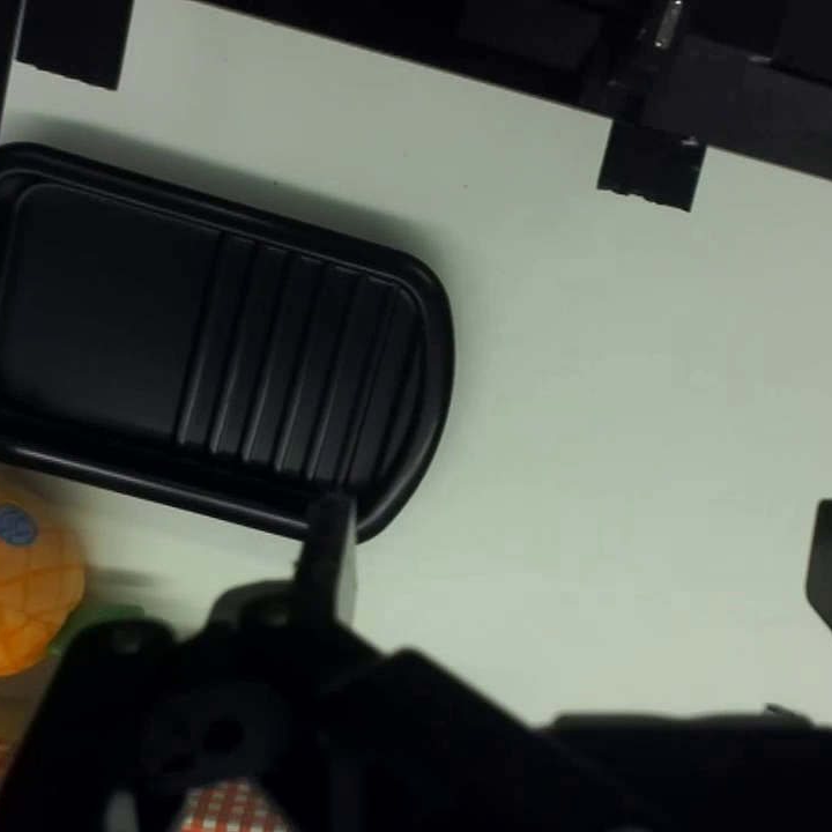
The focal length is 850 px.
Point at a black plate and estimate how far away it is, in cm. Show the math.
Pixel: (188, 350)
Endpoints: (138, 496), (224, 201)
Apparent size = sqrt((224 - 138)^2 + (496 - 201)^2) = 307 px
Physical size ≈ 15.3 cm
Distance from the camera = focal length * physical size / apparent size = 850 * 15.3 / 307 = 42.4 cm
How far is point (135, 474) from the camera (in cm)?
42.6
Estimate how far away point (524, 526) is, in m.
0.46
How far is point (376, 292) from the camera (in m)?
0.43
